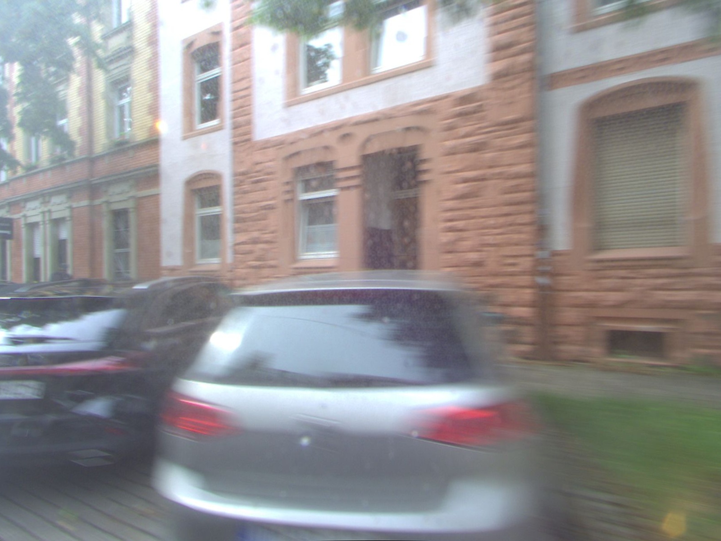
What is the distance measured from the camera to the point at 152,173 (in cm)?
1266

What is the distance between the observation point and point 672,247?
619 cm

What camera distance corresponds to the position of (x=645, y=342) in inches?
248

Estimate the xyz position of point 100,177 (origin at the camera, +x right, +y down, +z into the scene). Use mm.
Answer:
(-8134, -2793, 14100)

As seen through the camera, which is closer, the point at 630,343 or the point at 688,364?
the point at 688,364

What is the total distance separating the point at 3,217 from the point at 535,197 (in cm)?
1865

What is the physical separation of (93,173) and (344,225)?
33.3ft

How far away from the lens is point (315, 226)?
9737 millimetres

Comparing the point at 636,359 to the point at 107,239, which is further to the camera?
the point at 107,239

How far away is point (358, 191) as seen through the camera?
28.2 ft

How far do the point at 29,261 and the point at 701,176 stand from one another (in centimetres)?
2004

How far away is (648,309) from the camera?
6.14m

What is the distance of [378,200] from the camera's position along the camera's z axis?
9.33 metres

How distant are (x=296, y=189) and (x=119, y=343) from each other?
6.84 m

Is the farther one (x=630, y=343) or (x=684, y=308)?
(x=630, y=343)

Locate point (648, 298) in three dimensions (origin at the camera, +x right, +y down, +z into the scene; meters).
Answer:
(4.06, 0.38, 6.15)

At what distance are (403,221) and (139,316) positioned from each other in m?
7.19

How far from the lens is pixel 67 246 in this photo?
16.0m

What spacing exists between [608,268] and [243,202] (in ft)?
25.2

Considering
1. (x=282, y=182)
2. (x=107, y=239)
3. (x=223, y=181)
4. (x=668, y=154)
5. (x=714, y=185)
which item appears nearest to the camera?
(x=714, y=185)

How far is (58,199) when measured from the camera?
15.4 meters

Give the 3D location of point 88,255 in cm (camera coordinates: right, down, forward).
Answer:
(-865, -44, 1434)

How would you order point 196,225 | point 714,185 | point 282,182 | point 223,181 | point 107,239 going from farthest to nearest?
point 107,239
point 196,225
point 223,181
point 282,182
point 714,185
